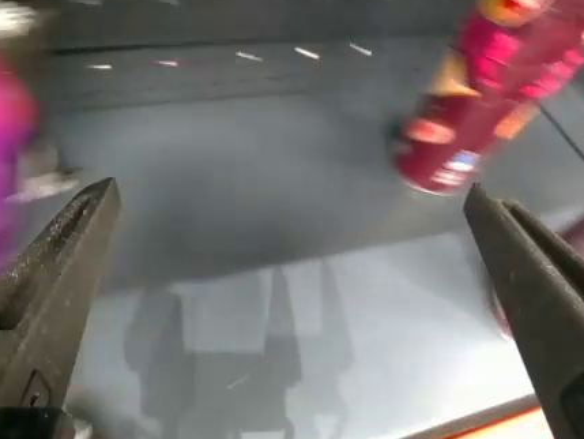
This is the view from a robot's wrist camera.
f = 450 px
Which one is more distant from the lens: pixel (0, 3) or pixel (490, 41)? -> pixel (490, 41)
